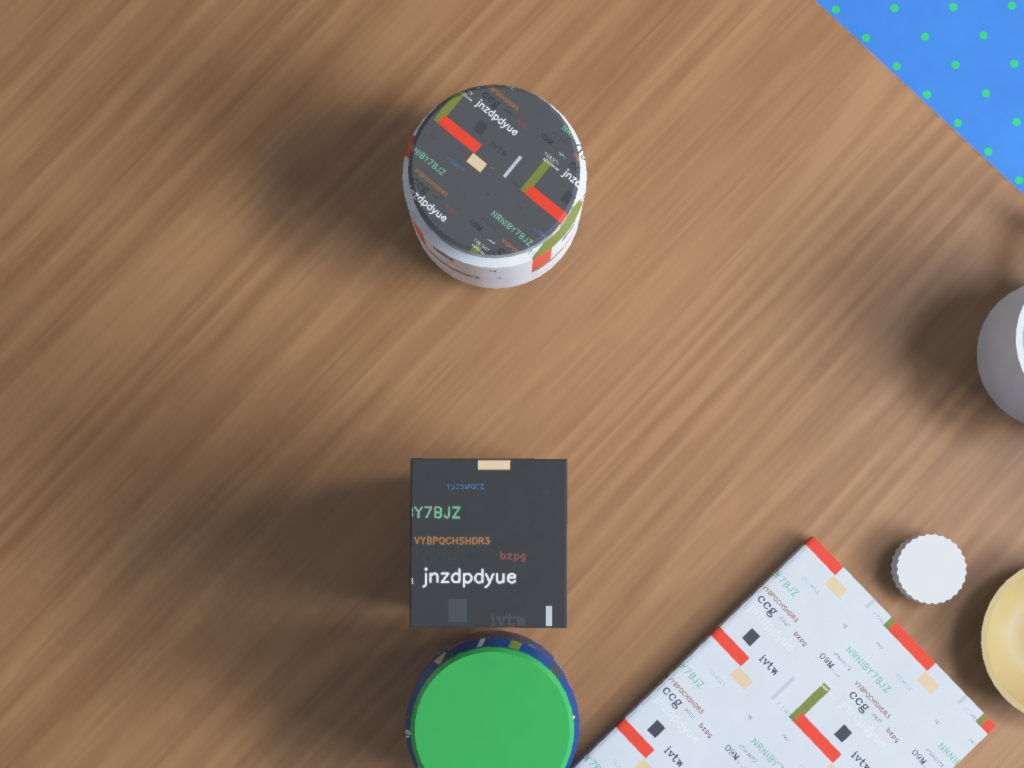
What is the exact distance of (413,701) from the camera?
946 mm

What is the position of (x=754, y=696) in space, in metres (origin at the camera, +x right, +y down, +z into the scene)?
(0.120, 0.155, 1.018)

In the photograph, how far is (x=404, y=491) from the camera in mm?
1037

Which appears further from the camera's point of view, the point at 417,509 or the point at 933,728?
the point at 933,728

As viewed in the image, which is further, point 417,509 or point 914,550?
point 914,550

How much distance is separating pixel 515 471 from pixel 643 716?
0.228m

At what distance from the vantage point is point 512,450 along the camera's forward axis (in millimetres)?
1038

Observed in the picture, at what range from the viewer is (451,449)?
103.8 cm

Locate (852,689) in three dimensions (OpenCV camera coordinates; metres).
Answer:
(0.169, 0.152, 1.018)

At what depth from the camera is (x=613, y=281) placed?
3.427 feet

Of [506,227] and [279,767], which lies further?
[279,767]

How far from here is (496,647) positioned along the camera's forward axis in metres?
0.932

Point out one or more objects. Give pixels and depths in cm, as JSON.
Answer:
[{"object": "jar", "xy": [494, 185], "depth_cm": 94.0}]

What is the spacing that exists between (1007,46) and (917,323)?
85.4 cm

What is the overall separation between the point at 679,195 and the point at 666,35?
0.083m

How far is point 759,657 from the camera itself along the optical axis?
3.343 ft

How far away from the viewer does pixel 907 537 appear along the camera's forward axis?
1.035 meters

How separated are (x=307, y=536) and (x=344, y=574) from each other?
27 mm
